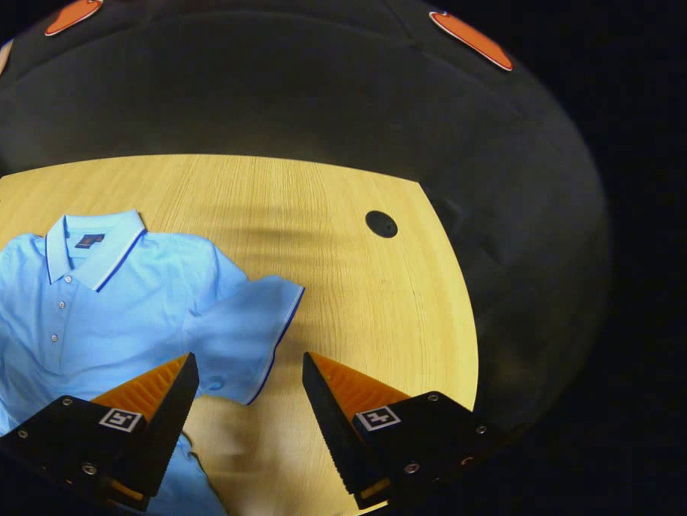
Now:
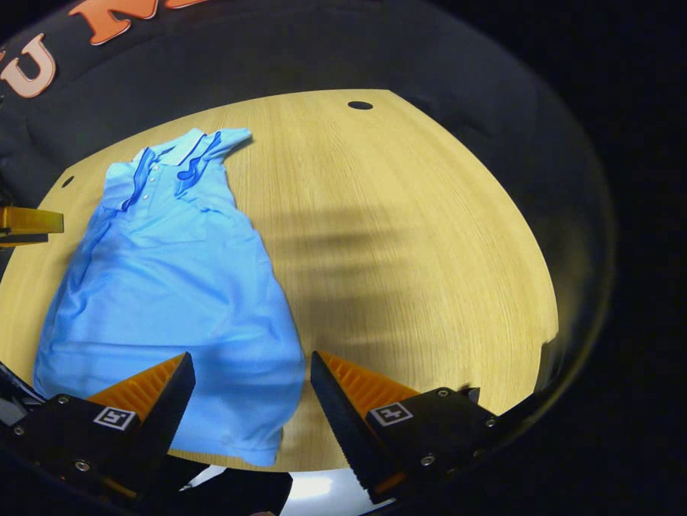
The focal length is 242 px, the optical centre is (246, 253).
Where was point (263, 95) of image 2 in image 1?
[260, 153]
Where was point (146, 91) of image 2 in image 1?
[94, 108]
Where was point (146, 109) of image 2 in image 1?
[92, 133]
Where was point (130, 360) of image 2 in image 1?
out of view
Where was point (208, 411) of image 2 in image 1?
out of view
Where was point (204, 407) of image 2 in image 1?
out of view
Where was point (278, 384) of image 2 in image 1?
out of view
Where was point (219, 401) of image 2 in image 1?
out of view
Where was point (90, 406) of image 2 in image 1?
on the gripper
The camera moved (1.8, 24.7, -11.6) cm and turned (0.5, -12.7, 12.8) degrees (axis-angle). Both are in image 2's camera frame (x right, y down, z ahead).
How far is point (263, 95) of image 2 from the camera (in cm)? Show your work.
Same point in image 1: (260, 153)
Lens distortion: too large to triangulate
Depth ≈ 47.1 cm
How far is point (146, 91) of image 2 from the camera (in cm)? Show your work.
Same point in image 1: (94, 108)
Lens distortion: too large to triangulate
Depth ≈ 42.8 cm
